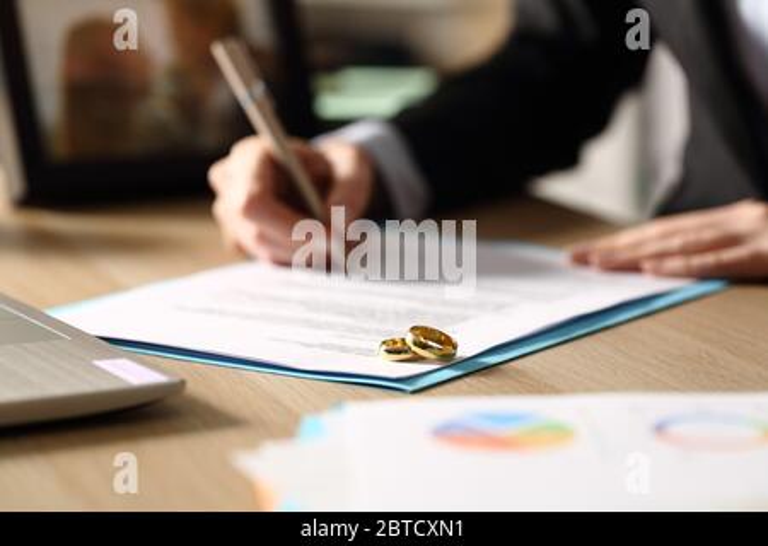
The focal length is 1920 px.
What's the camera depth reading for the blue folder seen at x=461, y=367? Reply in plain English.
Close to 86.8 cm.
Which of the pair of gold rings seen at x=418, y=345 and the spot at x=349, y=273 is at the greater distance from the camera? Reply in plain English.
the spot at x=349, y=273
How far does the camera sit from the white document seen at x=359, y=311? Reply in plain English.
The white document seen at x=359, y=311 sits about 95.2 cm away.
Please compare the spot at x=666, y=446 and the pen seen at x=263, y=115 and say which is nearer to the camera. Reply in plain English.
Going with the spot at x=666, y=446.
From where this photo was taken, how far away is the spot at x=763, y=422? Reply in plain English.
Estimated at 79.6 cm.
please estimate depth for the spot at x=343, y=268
Reply in plain English.
Maybe 104.0 cm.
